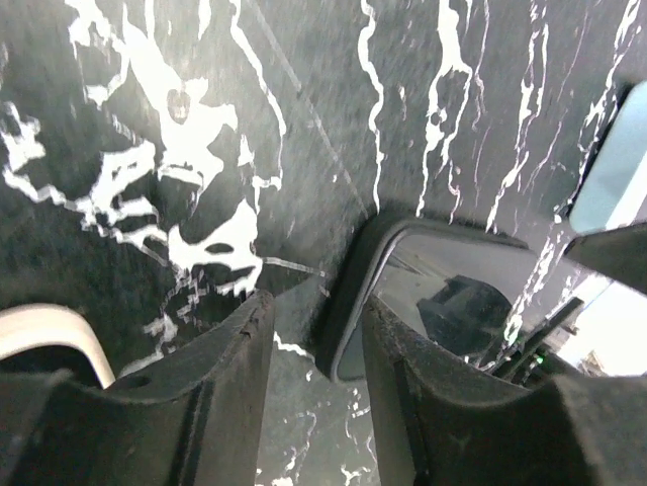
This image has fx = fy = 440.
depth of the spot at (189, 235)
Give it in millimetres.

119 millimetres

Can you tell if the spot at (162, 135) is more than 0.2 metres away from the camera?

no

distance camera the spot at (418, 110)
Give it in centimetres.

15.6 centimetres

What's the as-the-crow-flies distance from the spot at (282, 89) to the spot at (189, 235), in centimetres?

4.7 centimetres

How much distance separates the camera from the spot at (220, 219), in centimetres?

12.3 centimetres

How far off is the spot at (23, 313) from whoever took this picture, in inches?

3.7 inches

